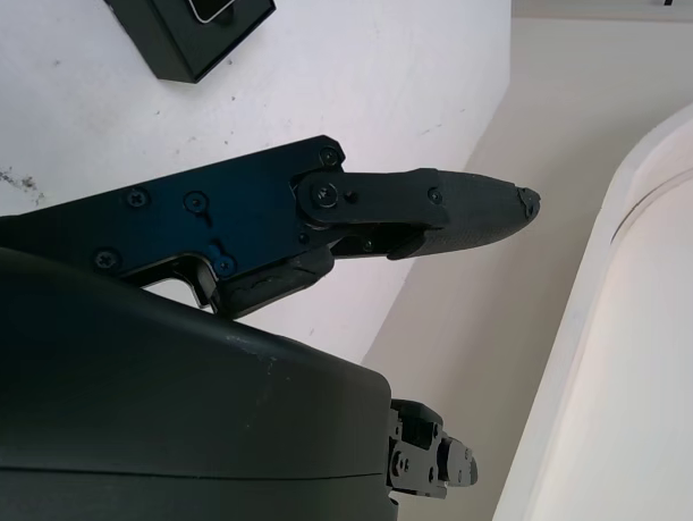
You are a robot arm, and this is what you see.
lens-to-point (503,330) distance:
39 in
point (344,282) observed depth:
23 in
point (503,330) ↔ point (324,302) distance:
23 in
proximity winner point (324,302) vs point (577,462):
point (324,302)
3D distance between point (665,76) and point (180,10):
54 in
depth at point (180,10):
10 in
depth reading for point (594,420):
30 in
